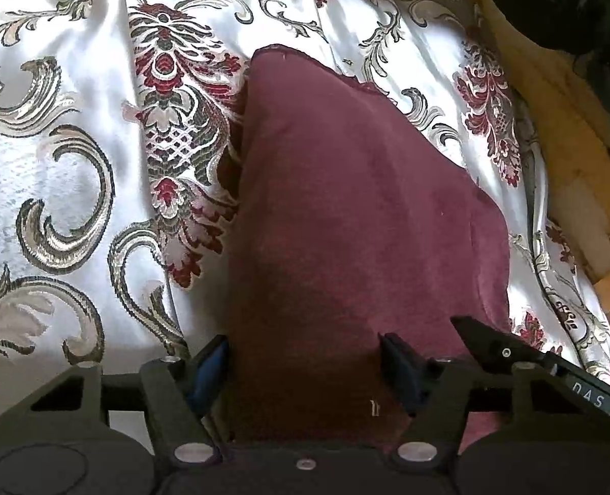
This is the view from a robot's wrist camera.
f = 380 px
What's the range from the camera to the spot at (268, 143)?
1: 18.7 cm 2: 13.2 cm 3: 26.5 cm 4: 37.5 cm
1
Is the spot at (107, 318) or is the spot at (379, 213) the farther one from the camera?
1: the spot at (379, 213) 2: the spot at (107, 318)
1
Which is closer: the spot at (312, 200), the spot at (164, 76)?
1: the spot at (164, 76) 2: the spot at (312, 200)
2
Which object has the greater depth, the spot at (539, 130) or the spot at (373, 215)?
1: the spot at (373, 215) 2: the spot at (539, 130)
2
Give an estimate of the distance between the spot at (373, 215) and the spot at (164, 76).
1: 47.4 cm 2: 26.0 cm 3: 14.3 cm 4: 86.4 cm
3
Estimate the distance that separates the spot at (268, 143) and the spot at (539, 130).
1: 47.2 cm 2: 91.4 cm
1
